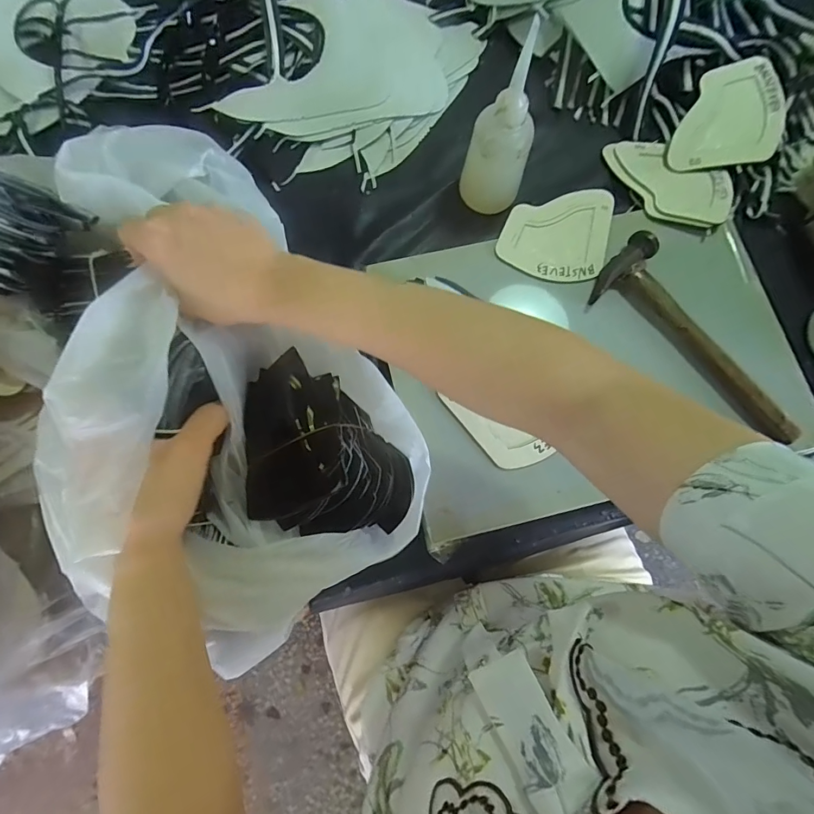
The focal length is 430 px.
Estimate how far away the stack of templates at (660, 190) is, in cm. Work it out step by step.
Edges: (602, 156), (732, 212)
Real size ~ 15.8 cm
Size in pixels = sqrt((732 - 602)**2 + (212 - 156)**2) = 142 px
Depth = focal length * real size / size in pixels = 430 * 15.8 / 142 = 47.8 cm
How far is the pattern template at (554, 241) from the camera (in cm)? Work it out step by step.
Edges: (499, 236), (609, 236)
Real size ~ 11.9 cm
Size in pixels = 609 - 499 = 110 px
Depth = focal length * real size / size in pixels = 430 * 11.9 / 110 = 46.5 cm
